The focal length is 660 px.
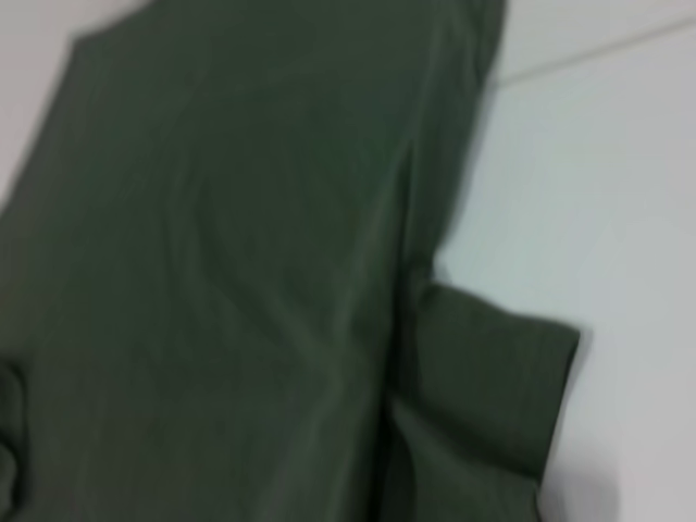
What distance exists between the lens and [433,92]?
1.330 ft

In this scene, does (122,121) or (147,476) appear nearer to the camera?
(147,476)

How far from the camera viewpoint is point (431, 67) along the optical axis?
1.374ft

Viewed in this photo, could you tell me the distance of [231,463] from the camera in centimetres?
35.4

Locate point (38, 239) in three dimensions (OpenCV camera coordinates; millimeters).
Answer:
(-279, -20, 587)

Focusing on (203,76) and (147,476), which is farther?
(203,76)

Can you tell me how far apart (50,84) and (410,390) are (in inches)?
24.81

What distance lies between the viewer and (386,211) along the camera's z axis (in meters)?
0.369

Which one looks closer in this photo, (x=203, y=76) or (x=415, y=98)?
(x=415, y=98)

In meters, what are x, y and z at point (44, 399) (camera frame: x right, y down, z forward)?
(-0.219, 0.097, 0.468)

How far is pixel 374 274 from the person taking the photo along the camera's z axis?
1.165ft

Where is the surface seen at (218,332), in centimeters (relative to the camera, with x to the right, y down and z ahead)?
(-8.5, 4.4, 41.2)

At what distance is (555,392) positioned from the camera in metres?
0.285

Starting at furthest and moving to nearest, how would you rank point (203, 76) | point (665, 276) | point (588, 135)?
point (203, 76) > point (588, 135) > point (665, 276)

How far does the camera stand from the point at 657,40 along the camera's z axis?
34.5cm

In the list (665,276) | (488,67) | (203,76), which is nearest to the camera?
(665,276)

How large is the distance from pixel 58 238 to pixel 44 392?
153 millimetres

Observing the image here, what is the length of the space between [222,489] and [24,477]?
0.174 meters

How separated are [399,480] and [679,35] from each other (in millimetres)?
263

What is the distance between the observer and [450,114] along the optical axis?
15.33 inches

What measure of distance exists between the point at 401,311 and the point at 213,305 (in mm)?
143

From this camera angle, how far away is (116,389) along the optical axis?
43.5 centimetres

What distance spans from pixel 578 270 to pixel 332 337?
0.430ft
